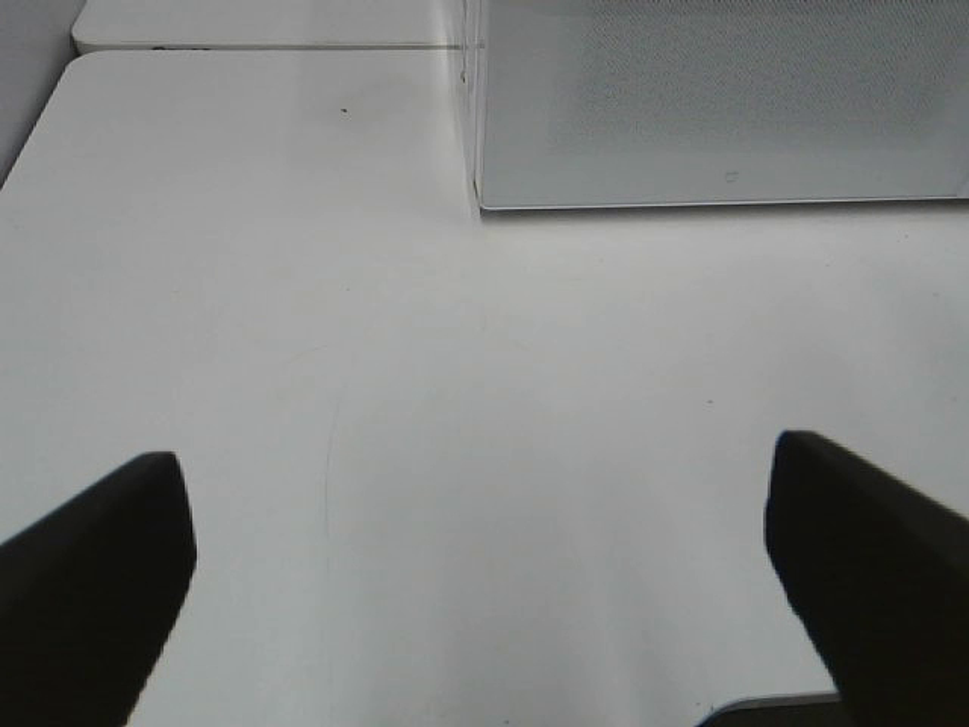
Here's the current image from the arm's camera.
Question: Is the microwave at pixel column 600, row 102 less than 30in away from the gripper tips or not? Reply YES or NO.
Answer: YES

